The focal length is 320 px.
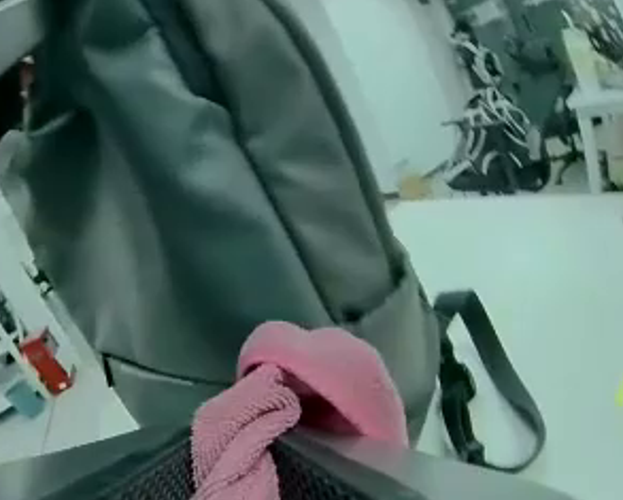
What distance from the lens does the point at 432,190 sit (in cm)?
341.8

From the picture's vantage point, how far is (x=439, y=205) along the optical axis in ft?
2.472

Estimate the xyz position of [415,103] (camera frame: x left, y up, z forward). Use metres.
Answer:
(-1.276, 1.716, 3.687)

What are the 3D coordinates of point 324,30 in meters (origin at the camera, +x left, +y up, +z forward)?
(-0.225, 2.311, 3.102)

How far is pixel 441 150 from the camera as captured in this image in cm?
396.2

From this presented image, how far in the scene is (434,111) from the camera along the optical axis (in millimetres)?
3897

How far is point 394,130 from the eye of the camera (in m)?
3.493

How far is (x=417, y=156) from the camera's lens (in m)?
3.716

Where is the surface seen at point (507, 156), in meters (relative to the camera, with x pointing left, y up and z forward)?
(-1.056, 0.492, 1.638)

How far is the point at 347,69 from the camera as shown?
3.214 meters

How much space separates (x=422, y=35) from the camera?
3.802m

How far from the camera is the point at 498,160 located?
1.683 metres
